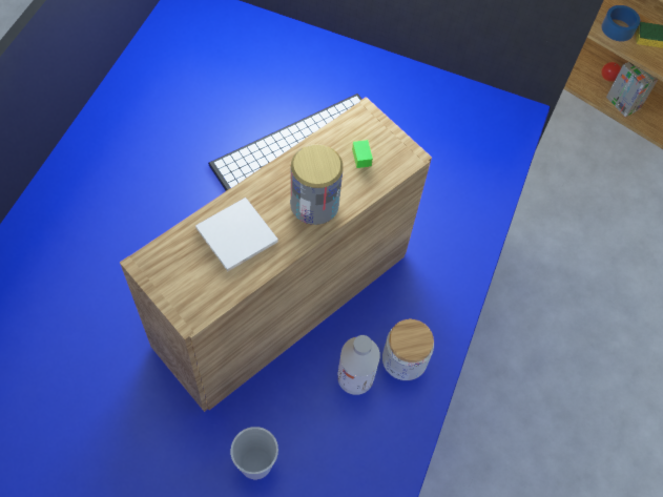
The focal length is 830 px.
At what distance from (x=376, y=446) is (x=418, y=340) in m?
0.193

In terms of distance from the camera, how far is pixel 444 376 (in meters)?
1.475

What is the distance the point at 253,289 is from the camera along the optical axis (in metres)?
1.184

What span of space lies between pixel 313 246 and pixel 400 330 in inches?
10.84

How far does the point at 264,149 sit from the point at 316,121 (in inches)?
5.11

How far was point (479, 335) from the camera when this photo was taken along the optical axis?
7.163 feet

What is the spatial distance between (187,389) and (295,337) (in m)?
0.206

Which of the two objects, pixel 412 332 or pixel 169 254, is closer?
pixel 169 254

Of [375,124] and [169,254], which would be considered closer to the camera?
[169,254]

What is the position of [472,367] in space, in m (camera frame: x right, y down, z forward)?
(0.364, 0.307, 2.140)

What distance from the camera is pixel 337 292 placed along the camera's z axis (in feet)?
4.778

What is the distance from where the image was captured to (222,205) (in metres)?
1.248

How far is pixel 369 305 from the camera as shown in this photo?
1.535 m

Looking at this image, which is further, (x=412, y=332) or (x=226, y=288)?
(x=412, y=332)

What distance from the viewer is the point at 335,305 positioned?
1.501 m

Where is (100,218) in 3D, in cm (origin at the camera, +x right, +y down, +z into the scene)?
(-44.4, -5.9, 159.5)

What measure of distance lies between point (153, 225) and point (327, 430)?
51.8 centimetres

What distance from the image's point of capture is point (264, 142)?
1679 millimetres

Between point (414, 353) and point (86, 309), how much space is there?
1.955 ft

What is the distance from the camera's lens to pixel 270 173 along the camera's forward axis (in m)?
1.280

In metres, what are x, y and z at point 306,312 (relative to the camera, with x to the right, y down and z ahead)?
(-0.043, 0.109, 1.414)
